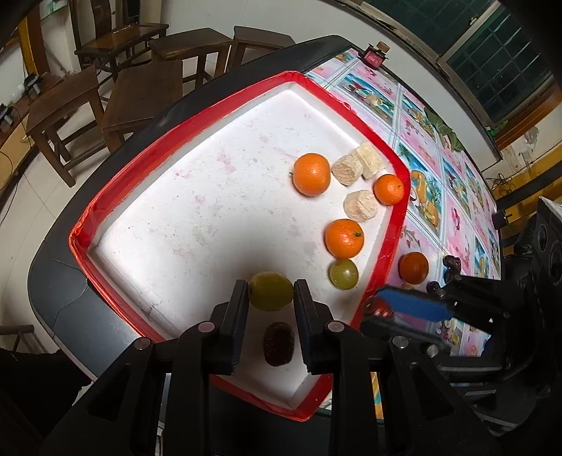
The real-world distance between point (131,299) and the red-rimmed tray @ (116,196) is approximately 72 millimetres.
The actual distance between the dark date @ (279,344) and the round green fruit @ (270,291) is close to 47 millimetres.
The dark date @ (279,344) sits 130 millimetres from the camera.
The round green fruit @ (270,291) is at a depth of 114 millimetres.
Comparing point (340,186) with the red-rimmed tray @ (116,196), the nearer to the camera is the red-rimmed tray @ (116,196).
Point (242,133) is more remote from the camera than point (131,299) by 73 millimetres.
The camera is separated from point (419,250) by 236 millimetres.
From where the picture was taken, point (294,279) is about 165 millimetres away.
